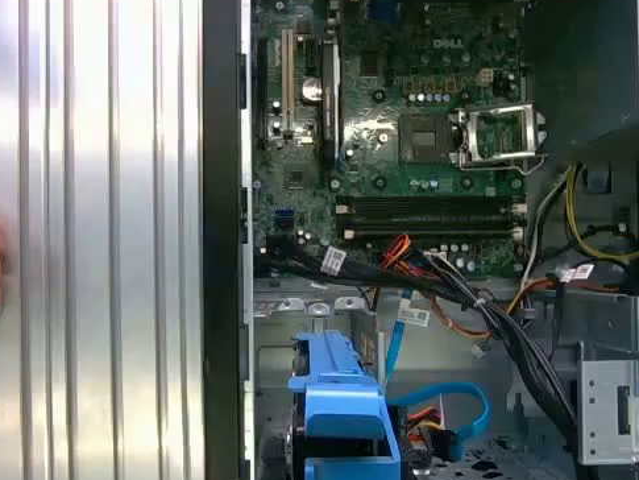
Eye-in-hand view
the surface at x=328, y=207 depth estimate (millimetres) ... 448
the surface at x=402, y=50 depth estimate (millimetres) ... 460
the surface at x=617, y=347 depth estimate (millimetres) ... 328
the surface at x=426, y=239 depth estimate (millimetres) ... 442
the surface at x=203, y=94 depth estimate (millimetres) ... 288
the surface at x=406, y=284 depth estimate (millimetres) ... 385
